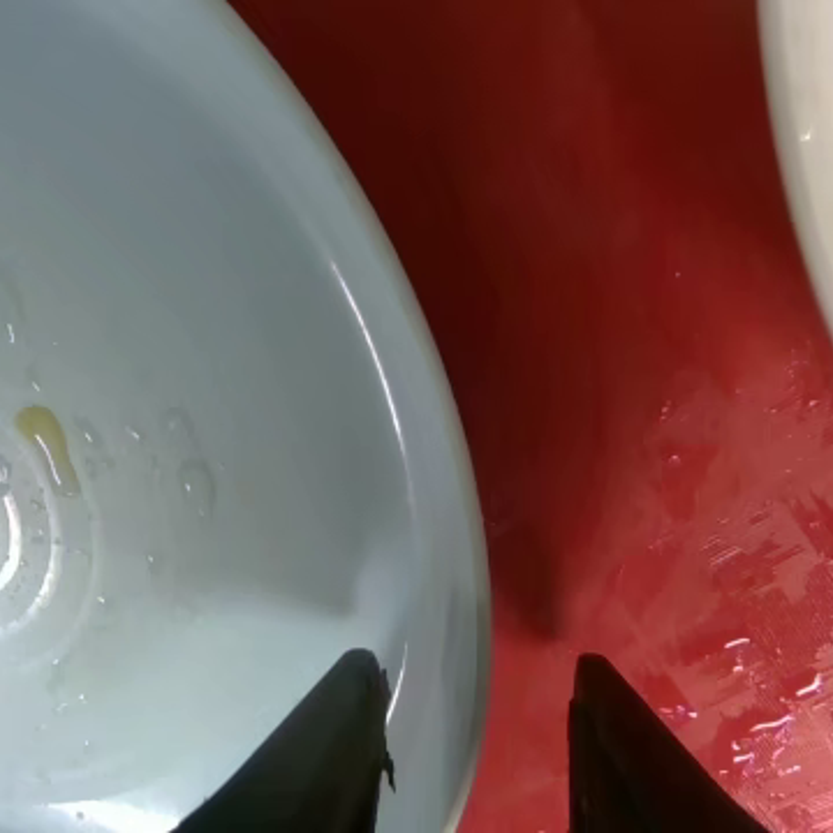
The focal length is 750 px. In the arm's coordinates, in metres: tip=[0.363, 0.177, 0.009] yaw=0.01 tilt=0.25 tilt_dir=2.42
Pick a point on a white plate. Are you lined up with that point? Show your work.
White plate: at (102, 477)
Going straight down, the gripper lands at: (483, 642)
Offset right in the picture: about -0.059 m
Offset up in the picture: about 0.020 m
Picture right, in the arm's axes = (cos(yaw), sin(yaw)) = (cos(0.01), sin(0.01)) = (1.000, 0.010)
Picture up, in the arm's axes = (-sin(yaw), cos(yaw)) = (-0.010, 1.000)
Move = offset right * picture right + offset up * picture up = -0.059 * (1.000, 0.010) + 0.020 * (-0.010, 1.000) = (-0.059, 0.019) m
Goal = tip + move = (0.363, 0.177) + (-0.059, 0.019) = (0.304, 0.196) m
Length of the move = sqrt((-0.059)^2 + 0.019^2) = 0.062 m
Lined up (within 0.02 m)? 0.062 >= 0.02, so no
